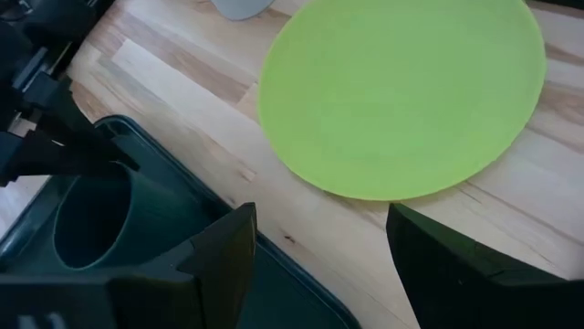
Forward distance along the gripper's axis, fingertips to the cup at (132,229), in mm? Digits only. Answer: 75
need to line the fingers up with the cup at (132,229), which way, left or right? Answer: left
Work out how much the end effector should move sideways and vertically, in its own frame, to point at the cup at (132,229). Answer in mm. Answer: left by 119, down by 54
